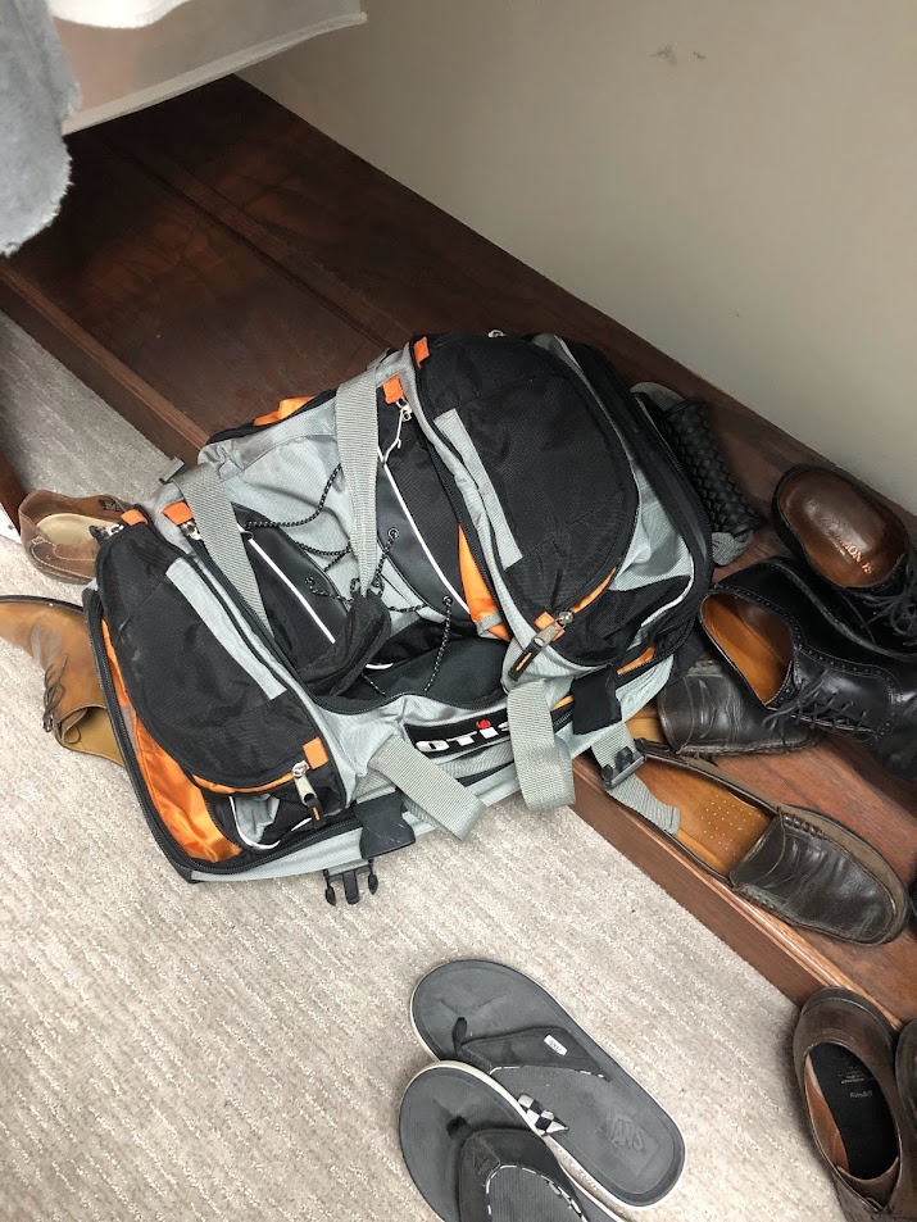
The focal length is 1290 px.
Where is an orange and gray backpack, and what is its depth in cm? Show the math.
Pixel: (399, 609)
Edges: (127, 763), (671, 455)
Size in pixels = √((671 − 127)² + (763 − 455)²) = 625 px
Real size ≈ 50.3 cm
Depth = focal length × real size / size in pixels = 1290 × 50.3 / 625 = 103.8 cm
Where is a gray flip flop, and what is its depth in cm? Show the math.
Pixel: (552, 1077)
Edges: (431, 972), (672, 1185)
Size in pixels = √((672 − 431)² + (1185 − 972)²) = 322 px
Real size ≈ 26.8 cm
Depth = focal length × real size / size in pixels = 1290 × 26.8 / 322 = 107.4 cm
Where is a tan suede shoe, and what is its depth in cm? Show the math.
Pixel: (64, 532)
Edges: (27, 554), (118, 500)
Size in pixels = √((118 − 27)² + (554 − 500)²) = 106 px
Real size ≈ 9.9 cm
Depth = focal length × real size / size in pixels = 1290 × 9.9 / 106 = 120.5 cm
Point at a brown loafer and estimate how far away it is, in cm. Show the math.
Pixel: (777, 852)
Edges: (629, 723), (900, 929)
Size in pixels = √((900 − 629)² + (929 − 723)²) = 340 px
Real size ≈ 27.7 cm
Depth = focal length × real size / size in pixels = 1290 × 27.7 / 340 = 105.1 cm
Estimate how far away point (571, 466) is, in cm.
102.3
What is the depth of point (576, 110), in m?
1.117
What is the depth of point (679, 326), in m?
1.191
